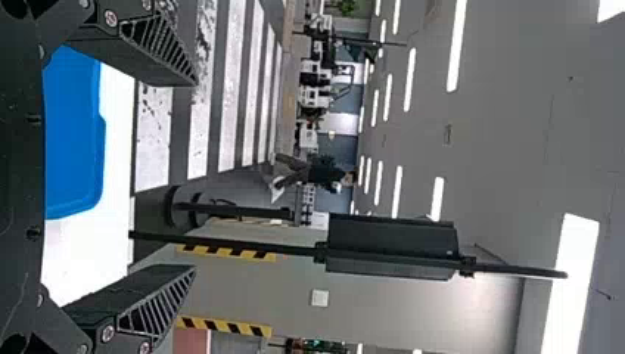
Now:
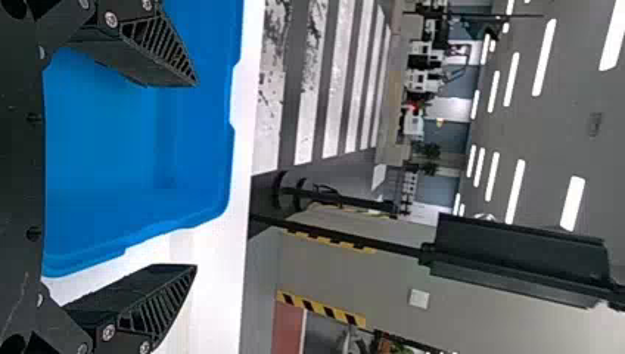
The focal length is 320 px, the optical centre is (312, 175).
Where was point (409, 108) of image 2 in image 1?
[303, 122]
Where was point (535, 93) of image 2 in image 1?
[406, 109]
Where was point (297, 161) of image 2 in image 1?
[190, 175]
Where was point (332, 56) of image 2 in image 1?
[224, 69]
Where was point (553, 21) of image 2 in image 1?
[414, 49]
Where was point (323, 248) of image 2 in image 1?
[224, 262]
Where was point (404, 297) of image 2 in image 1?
[306, 299]
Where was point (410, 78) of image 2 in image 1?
[303, 94]
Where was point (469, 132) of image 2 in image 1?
[358, 144]
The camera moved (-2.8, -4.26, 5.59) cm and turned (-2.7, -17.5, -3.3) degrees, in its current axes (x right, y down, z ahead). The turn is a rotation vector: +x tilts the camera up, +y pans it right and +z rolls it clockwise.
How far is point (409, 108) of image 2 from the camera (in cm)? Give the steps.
Same point in image 1: (303, 122)
Lens distortion: small
Without the rotation = (303, 122) rotated by (2.7, 17.5, 3.3) degrees = (407, 106)
Parallax in x = 407 - 409 = -2 px, too small to triangulate
Depth by eye ≈ 897.6 cm
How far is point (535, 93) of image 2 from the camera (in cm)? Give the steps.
Same point in image 1: (406, 109)
Lens distortion: small
Without the rotation = (406, 109) rotated by (2.7, 17.5, 3.3) degrees = (534, 91)
Parallax in y = 91 - 93 = -2 px, too small to triangulate
Depth by eye ≈ 564.5 cm
